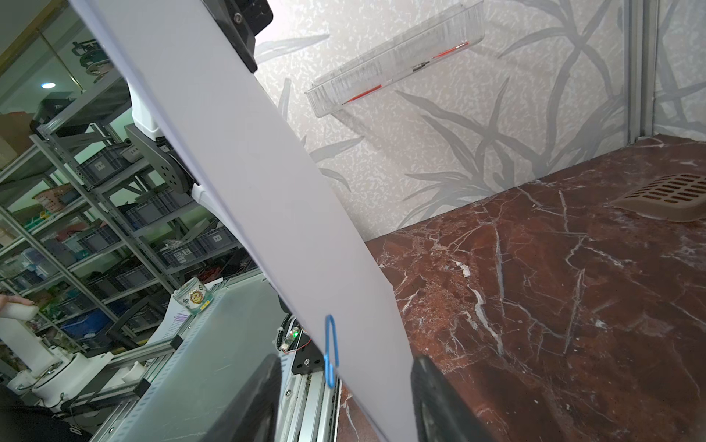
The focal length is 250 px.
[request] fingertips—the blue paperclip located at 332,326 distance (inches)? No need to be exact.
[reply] Roughly 1 inch
